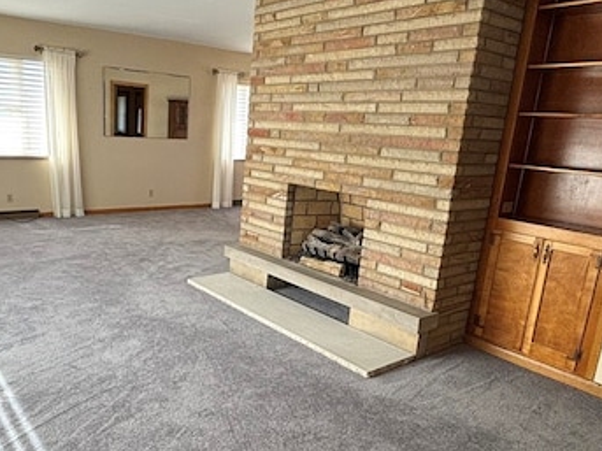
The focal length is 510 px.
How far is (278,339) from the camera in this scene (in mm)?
3300

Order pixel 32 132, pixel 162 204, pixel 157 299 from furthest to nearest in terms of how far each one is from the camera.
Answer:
pixel 162 204 → pixel 32 132 → pixel 157 299

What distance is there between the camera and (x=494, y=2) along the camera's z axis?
301cm

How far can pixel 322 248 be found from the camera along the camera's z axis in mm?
3983

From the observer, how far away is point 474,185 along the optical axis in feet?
10.7

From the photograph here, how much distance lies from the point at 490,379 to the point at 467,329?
0.55m

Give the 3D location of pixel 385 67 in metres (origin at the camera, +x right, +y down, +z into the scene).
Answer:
(0.50, -0.98, 3.38)

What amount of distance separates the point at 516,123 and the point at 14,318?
3429 millimetres

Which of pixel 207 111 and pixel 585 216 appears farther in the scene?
pixel 207 111

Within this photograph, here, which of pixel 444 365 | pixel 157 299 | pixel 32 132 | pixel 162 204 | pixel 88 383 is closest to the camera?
pixel 88 383

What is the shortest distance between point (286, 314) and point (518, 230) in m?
1.57

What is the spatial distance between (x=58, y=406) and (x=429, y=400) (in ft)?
6.09

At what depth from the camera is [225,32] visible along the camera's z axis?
6634 mm

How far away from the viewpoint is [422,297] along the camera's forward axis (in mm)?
3268

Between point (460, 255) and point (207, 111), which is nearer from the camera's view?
point (460, 255)

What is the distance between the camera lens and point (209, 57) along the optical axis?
7.83 m

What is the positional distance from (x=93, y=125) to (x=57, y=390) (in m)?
5.20

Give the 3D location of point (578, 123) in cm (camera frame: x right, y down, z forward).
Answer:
(160, -59, 332)

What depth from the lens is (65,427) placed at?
82.3 inches

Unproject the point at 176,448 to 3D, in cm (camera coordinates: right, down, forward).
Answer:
(-53, 95, 205)

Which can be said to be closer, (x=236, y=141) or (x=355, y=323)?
(x=355, y=323)

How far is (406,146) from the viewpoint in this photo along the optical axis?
3.31 meters

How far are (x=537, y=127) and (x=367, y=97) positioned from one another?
41.6 inches
